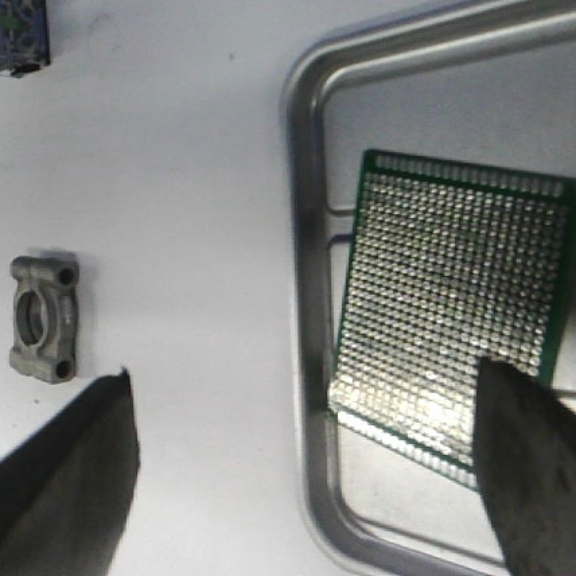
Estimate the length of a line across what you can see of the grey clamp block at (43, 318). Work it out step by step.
True size ≈ 5.2 cm
Edges: (42, 379), (45, 258)
Apparent size = √((45 − 42)² + (379 − 258)²) = 121 px
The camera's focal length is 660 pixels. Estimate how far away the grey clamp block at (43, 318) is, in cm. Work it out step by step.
Distance = focal length × true size / apparent size = 660 × 5.2 / 121 = 28.4 cm
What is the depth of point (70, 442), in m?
0.09
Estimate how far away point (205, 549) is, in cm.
23.9
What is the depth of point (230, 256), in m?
0.23
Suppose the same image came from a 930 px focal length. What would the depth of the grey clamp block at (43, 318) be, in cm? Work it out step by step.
Distance = focal length × true size / apparent size = 930 × 5.2 / 121 = 40.0 cm
